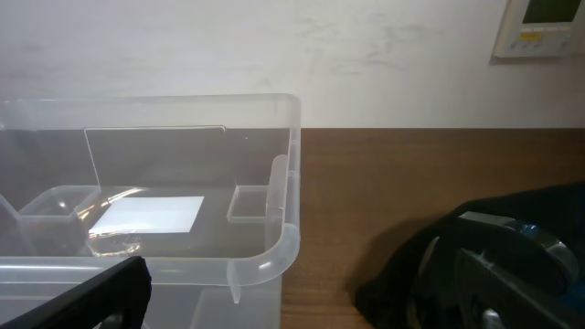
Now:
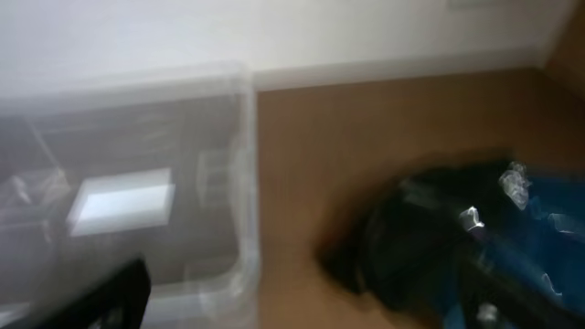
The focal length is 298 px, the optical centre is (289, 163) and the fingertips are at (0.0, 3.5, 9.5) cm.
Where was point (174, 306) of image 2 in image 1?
[198, 268]
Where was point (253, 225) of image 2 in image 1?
[294, 209]
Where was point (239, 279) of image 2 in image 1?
[272, 258]
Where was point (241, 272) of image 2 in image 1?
[275, 254]
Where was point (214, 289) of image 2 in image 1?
[242, 263]
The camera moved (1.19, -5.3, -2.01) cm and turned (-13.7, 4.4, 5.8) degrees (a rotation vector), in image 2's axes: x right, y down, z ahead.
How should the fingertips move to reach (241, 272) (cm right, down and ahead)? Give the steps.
Same point in image 1: (275, 254)
Lens distortion: small
Corrected for the turn = (275, 254) rotated by (13.7, -4.4, -5.8) degrees = (258, 182)
Disparity in y = 182 - 272 = -90 px
Pixels from centre = 182 - 163 = 19 px
Depth = (focal length * move down - pixels from centre * move ahead) / disparity = (298 * (-5.3) - 19 * (-2.01)) / (-90) = (-1579.4 - (-38.19)) / (-90) = -1541.21 / (-90) = 17.1 cm
Right of the camera = (x - centre x) * depth / focal length = (241 - 289) * 17.1 / 298 = -2.8 cm
Down from the camera = (y - centre y) * depth / focal length = (272 - 163) * 17.1 / 298 = 6.3 cm
Offset = (right, down, depth) - fingertips = (-2.8, 6.3, 17.1) - (0.0, 3.5, 9.5) = (-2.8, 2.8, 7.6) cm
Between the fingers? no
